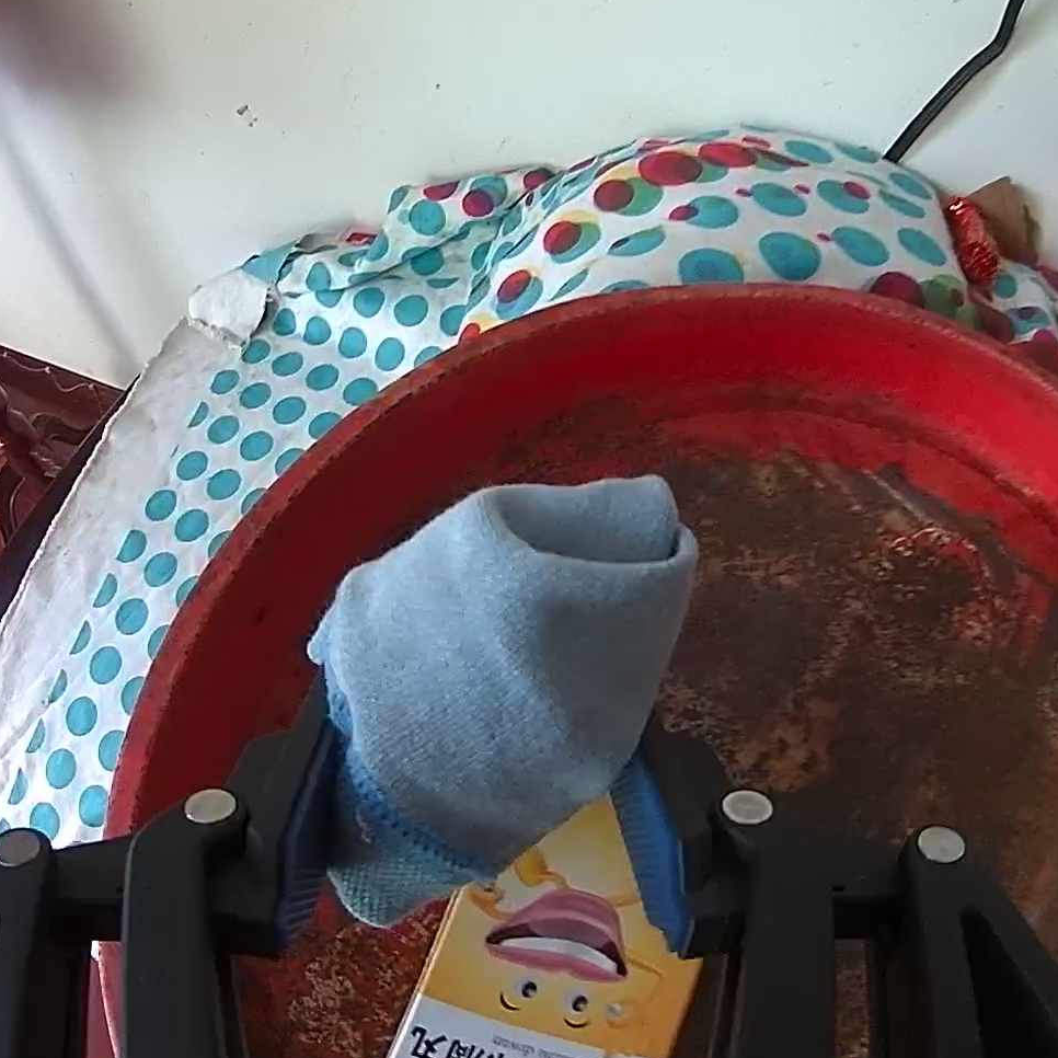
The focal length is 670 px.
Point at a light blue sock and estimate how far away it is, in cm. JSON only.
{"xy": [493, 663], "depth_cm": 8.2}
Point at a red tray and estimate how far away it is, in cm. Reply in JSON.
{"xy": [912, 519], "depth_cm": 18.1}
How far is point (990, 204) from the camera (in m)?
0.245
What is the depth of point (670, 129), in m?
0.325
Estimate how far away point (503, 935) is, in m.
0.109
